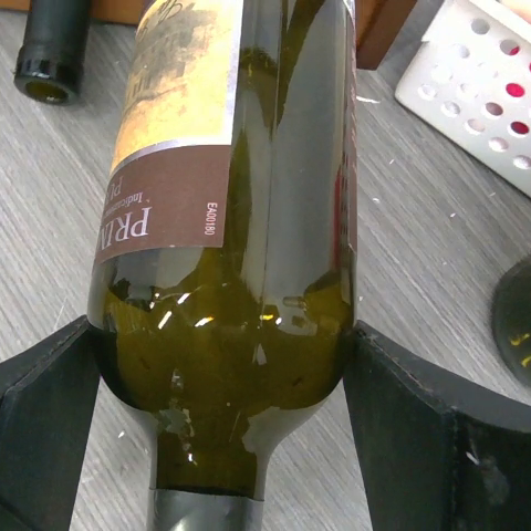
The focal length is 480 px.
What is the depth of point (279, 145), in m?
0.115
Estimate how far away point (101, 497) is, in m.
0.209
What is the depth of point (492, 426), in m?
0.066
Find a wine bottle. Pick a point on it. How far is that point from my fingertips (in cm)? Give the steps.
Where the fingertips would meet: at (220, 329), depth ≈ 14.9 cm
Wine bottle: at (51, 55), depth ≈ 20.9 cm
Ahead = object depth - fingertip depth = 20.9 - 14.9 = 6.0 cm
Right of the fingertips ≈ -7.6 cm
Down from the fingertips ≈ -11.3 cm
Total distance = √(ahead² + right² + down²) = √(6.0² + (-7.6)² + (-11.3)²) = 14.9 cm
